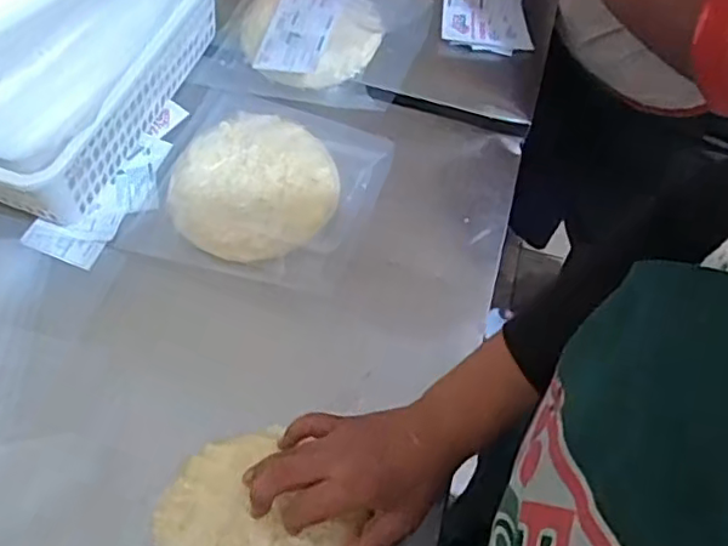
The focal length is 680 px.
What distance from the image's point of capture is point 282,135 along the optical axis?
2.117 feet

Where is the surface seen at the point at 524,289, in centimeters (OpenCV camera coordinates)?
(33.0, 3.3, 139.9)

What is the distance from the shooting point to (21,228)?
611mm

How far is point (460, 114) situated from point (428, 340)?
25.6cm

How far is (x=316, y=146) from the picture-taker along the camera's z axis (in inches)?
25.20

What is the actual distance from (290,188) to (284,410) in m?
0.198

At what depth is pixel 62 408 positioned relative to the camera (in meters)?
0.530

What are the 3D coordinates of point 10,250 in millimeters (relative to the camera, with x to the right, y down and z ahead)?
(-311, -20, 602)

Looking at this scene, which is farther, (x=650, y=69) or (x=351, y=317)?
(x=650, y=69)

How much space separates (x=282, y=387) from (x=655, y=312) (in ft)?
1.162

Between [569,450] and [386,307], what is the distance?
0.325m

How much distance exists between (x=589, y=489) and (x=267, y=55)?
21.76 inches

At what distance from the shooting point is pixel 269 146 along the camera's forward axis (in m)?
0.639

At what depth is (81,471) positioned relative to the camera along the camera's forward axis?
516 mm

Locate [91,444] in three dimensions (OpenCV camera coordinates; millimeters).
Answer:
(-206, 129, 524)

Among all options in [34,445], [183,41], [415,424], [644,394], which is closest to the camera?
[644,394]

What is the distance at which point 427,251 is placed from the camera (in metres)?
0.609

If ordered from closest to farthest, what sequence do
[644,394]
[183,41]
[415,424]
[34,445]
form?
[644,394] → [415,424] → [34,445] → [183,41]

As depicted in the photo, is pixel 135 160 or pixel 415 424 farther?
pixel 135 160

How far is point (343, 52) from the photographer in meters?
0.690

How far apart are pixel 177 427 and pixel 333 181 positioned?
0.822 ft

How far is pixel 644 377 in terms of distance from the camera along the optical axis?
25.2cm
